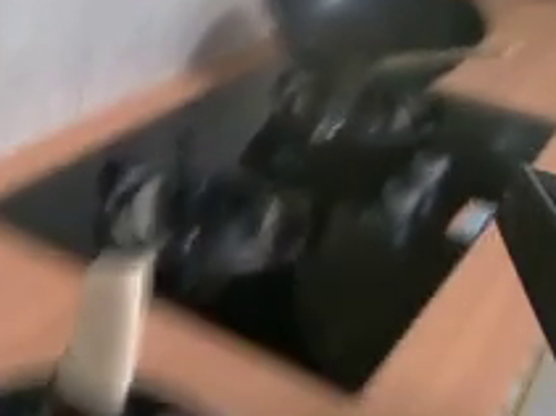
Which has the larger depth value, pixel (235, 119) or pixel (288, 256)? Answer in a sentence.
Pixel (235, 119), it's more distant.
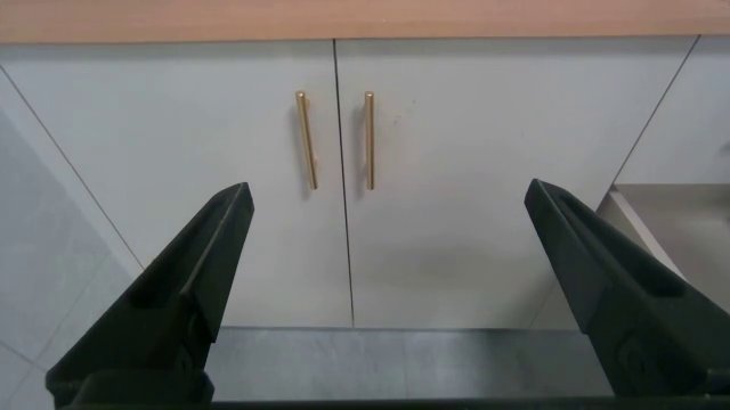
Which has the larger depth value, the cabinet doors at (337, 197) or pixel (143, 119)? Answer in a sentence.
The cabinet doors at (337, 197), it's more distant.
